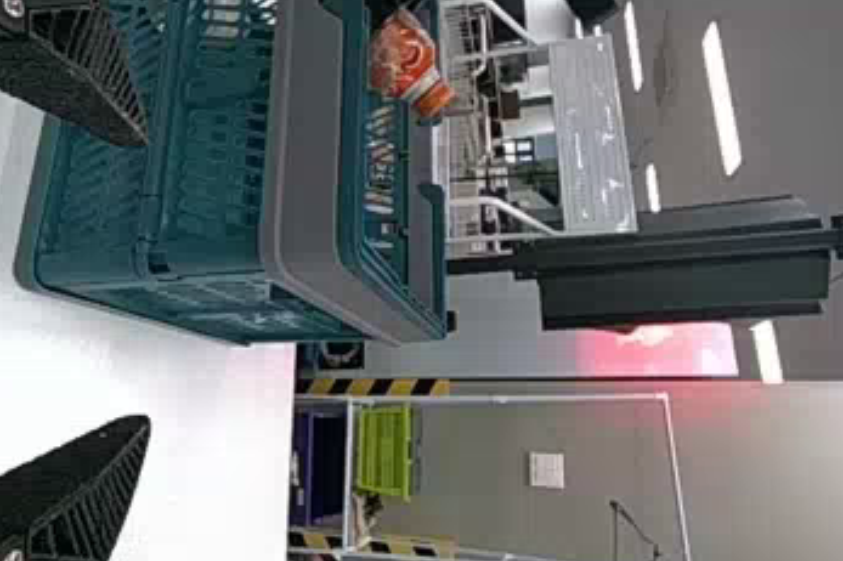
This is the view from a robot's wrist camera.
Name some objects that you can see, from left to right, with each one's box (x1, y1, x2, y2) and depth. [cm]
purple plastic crate: [289, 410, 347, 527], 204.1 cm
lime green plastic crate: [357, 406, 413, 500], 191.0 cm
orange snack package: [369, 7, 454, 117], 43.8 cm

